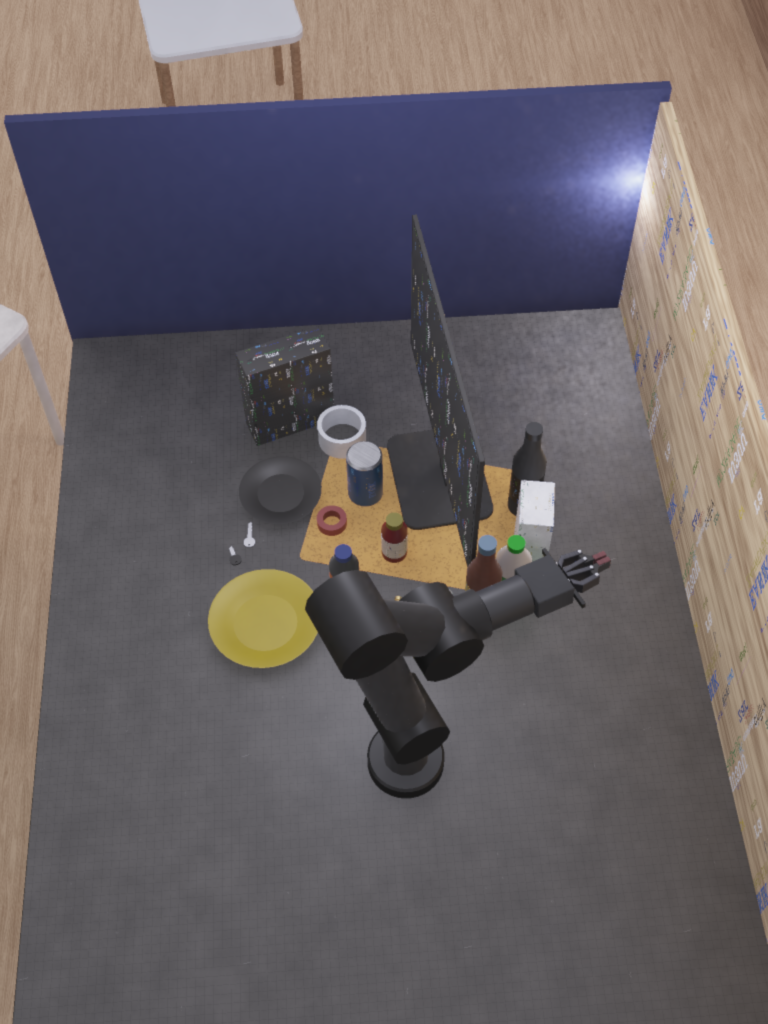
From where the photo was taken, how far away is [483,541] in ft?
6.820

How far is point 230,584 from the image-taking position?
7.486 ft

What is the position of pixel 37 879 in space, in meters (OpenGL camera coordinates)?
(-0.541, -0.574, -2.009)

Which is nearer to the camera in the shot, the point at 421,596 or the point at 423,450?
the point at 421,596

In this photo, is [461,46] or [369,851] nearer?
[369,851]

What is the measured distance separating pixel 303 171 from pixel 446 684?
0.963 metres

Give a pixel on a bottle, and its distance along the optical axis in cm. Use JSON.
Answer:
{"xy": [527, 464], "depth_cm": 225.4}

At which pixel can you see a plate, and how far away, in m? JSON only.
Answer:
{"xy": [262, 618], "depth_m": 2.262}

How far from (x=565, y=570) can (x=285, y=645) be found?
0.589 m

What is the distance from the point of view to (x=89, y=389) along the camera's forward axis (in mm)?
2563

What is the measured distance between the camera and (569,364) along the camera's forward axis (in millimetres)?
2588

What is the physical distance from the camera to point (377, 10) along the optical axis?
4477mm

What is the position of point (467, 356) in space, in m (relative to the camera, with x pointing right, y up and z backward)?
(0.169, 0.315, -2.603)

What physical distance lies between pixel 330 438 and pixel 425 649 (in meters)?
0.774

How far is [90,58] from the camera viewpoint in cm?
434.2

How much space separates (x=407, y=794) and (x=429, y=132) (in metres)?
1.155

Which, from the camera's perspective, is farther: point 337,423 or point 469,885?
point 337,423

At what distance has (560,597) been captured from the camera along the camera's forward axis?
1829mm

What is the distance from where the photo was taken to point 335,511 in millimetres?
2370
